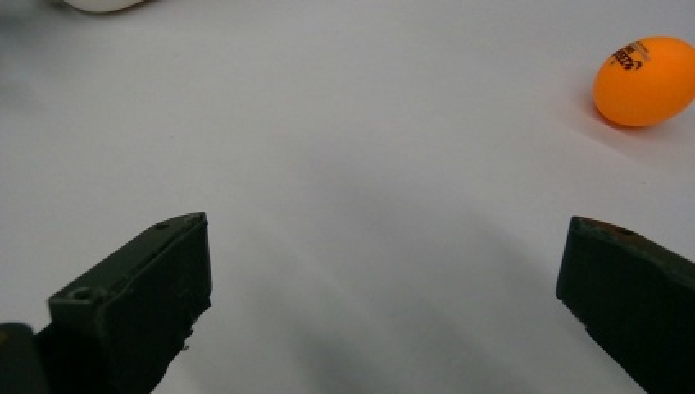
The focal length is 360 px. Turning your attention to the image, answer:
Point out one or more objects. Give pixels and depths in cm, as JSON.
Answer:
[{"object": "orange ball", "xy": [648, 79], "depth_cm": 15.4}]

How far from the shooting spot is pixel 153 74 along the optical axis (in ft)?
0.712

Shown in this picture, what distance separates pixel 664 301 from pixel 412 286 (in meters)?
0.079

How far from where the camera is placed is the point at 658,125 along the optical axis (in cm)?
17.7

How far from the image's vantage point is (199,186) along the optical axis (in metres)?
0.167

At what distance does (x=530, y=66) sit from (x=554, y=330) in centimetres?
15.2

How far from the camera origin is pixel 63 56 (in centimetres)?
23.3

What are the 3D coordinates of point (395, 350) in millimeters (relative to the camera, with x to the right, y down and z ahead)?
(17, 53, 123)

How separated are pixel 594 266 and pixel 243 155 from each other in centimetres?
14.9

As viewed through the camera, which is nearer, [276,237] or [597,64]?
[276,237]

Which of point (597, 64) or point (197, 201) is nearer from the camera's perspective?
point (197, 201)

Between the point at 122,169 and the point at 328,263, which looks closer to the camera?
the point at 328,263

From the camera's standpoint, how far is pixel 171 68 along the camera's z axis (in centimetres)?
22.0

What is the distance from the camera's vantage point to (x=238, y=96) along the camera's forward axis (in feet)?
0.662

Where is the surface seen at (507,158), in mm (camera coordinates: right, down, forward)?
(76, -18, 168)

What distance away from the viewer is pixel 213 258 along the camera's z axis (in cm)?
14.6

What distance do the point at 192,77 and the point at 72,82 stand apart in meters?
0.075

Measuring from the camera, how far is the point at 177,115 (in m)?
0.195
